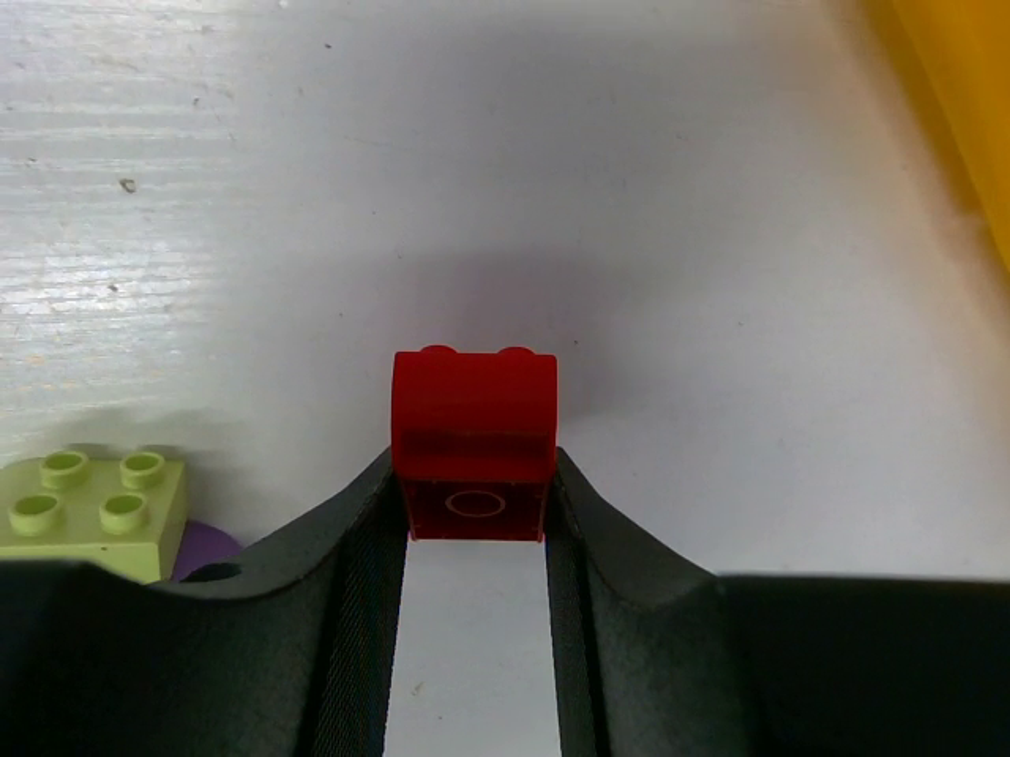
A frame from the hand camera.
**If the left and right halves of the photo were swapped, would the green lego at x=114, y=513 end up in the right half?**
yes

**If every pixel's x is replaced by image width minus x, does the green lego at x=114, y=513 then sit to the right or left of the red lego at x=475, y=413?**
right

